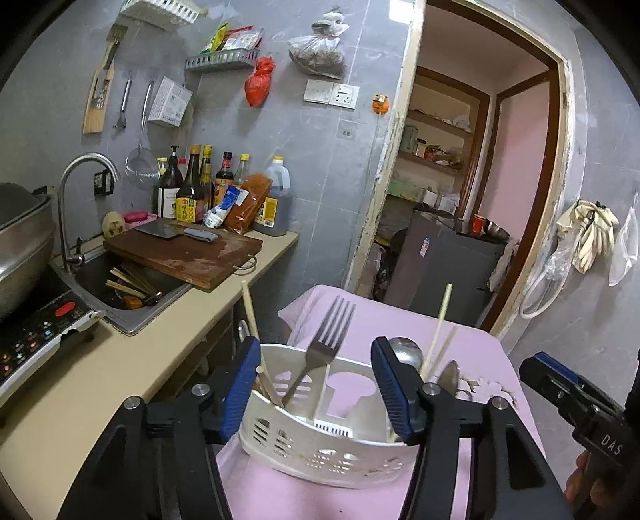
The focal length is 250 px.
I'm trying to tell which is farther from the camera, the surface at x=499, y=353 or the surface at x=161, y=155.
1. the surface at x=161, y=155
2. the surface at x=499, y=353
1.

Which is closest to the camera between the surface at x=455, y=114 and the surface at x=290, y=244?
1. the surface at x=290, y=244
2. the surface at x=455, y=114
1.

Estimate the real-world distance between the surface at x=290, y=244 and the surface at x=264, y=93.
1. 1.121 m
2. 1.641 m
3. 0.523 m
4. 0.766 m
3.

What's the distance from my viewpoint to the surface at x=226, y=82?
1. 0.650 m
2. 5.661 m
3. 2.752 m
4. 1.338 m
1.

